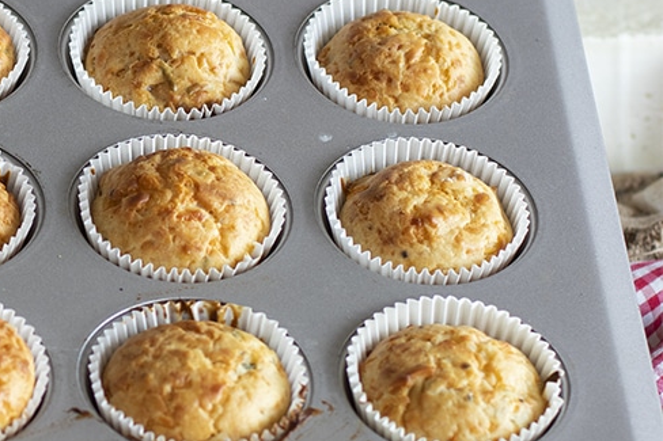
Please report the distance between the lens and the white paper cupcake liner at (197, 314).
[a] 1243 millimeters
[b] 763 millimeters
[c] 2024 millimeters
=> b
